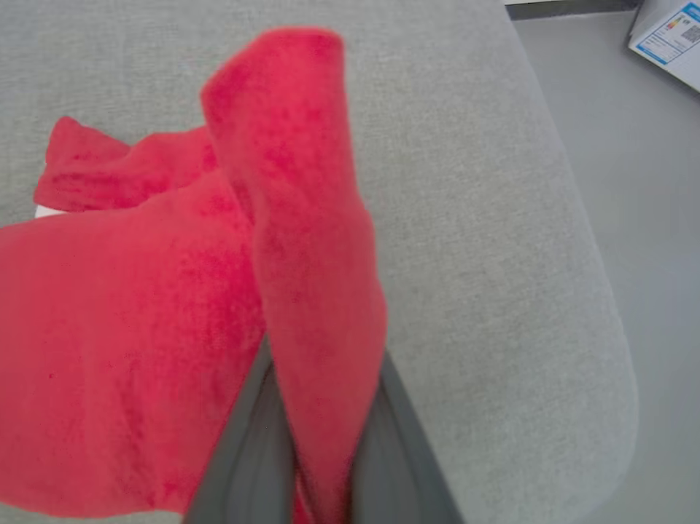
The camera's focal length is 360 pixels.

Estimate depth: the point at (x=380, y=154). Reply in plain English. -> Roughly 20 cm.
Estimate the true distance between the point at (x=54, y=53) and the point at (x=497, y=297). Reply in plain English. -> I'd say 28 cm.
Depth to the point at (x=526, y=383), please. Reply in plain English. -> It's 20 cm away.
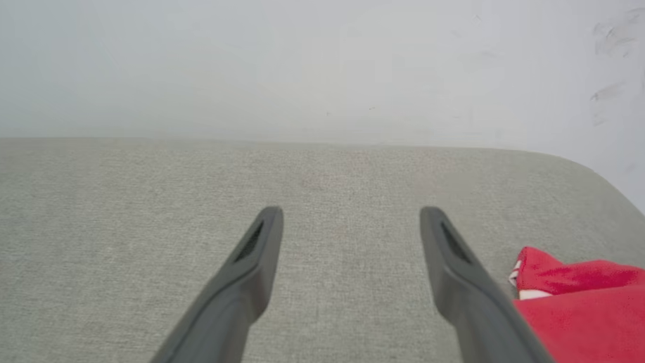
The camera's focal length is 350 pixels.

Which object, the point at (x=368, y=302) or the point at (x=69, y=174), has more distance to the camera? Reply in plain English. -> It would be the point at (x=69, y=174).
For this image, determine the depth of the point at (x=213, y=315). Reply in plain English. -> It's 7 cm away.
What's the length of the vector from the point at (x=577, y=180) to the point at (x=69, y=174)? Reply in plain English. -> 53 cm or so.
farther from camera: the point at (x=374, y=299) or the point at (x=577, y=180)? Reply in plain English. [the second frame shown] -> The point at (x=577, y=180) sits farther back.
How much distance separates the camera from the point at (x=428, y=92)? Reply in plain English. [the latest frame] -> Its depth is about 53 cm.
